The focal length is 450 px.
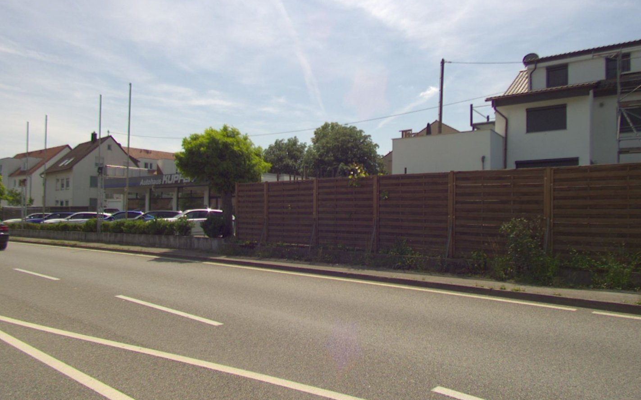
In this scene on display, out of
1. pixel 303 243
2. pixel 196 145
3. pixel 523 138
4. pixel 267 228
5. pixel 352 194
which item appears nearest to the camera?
pixel 352 194

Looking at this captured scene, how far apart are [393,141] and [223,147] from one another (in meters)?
11.3

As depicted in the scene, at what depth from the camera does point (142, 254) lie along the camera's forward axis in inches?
597

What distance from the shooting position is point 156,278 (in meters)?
9.73

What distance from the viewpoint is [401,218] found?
10.5 metres

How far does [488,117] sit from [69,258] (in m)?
26.8

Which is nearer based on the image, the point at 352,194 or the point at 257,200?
the point at 352,194

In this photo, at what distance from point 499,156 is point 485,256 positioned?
1414 centimetres

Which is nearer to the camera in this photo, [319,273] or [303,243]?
[319,273]

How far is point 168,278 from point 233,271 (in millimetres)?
1584

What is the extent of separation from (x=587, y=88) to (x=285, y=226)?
1573 centimetres

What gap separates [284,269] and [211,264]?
2.64 m

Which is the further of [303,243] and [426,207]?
[303,243]

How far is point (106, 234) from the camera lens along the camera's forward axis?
20.3 meters

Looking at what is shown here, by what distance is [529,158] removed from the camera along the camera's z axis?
22.1m

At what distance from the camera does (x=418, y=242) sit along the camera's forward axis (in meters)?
10.2

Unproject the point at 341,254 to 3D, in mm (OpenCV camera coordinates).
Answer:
(512, 1306, 11085)

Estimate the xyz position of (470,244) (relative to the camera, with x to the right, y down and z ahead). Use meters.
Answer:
(3.11, 0.89, 9.46)

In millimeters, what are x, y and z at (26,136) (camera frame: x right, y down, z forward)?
(-19125, -4049, 28538)

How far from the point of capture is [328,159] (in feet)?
173

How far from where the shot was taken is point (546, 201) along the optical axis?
8.68 m

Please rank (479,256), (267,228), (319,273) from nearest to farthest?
1. (479,256)
2. (319,273)
3. (267,228)

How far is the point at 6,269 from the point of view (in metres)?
11.8
